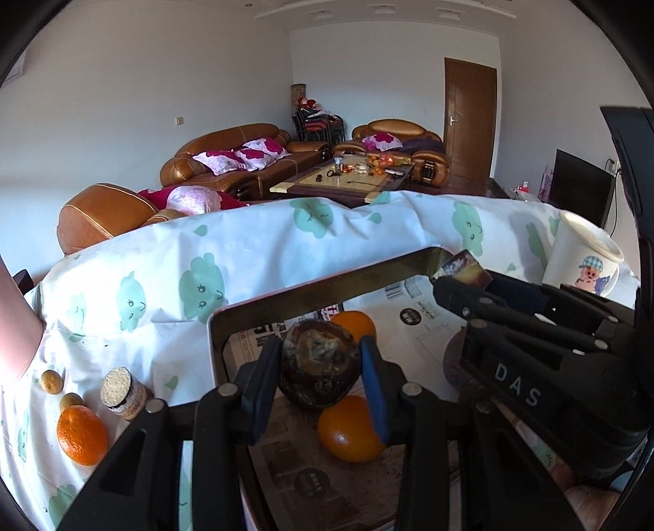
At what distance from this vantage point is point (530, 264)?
0.225m

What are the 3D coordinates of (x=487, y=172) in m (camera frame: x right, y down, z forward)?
(2.836, -1.794, 3.232)

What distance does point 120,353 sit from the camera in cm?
17.2

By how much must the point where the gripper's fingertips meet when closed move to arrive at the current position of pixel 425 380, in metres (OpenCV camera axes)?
(0.073, 0.034, 0.019)

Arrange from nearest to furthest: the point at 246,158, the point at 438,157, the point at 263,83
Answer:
the point at 246,158 → the point at 438,157 → the point at 263,83

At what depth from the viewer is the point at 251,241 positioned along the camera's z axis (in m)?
0.218

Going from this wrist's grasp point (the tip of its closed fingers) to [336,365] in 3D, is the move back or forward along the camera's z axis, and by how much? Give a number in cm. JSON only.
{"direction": "back", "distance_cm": 2.8}

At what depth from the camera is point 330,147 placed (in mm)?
3315

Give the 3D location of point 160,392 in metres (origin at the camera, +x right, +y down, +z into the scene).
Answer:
(-0.118, 0.084, 0.144)

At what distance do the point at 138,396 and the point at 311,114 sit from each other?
4.164m

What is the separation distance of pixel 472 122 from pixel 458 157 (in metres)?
0.695

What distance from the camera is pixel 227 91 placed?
2.361 m

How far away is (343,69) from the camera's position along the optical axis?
120.09 inches

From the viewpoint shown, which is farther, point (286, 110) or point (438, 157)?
point (286, 110)

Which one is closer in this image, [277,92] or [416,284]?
[416,284]

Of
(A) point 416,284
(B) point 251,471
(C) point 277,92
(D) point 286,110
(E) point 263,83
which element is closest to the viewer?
(B) point 251,471

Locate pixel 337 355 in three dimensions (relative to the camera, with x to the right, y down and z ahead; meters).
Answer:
(0.008, 0.033, 0.104)

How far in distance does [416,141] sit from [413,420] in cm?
363.8

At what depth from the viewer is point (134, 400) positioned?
118mm

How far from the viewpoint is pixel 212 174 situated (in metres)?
1.955

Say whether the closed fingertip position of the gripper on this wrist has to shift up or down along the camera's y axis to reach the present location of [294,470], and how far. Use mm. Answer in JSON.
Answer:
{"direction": "down", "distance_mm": 72}

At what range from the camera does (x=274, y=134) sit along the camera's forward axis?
2.991 meters

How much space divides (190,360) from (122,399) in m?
0.066

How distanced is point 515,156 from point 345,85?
9.431 feet

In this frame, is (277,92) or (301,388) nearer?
(301,388)

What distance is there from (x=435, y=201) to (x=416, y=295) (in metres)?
0.113

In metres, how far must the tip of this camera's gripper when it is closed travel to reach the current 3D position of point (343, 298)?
0.073
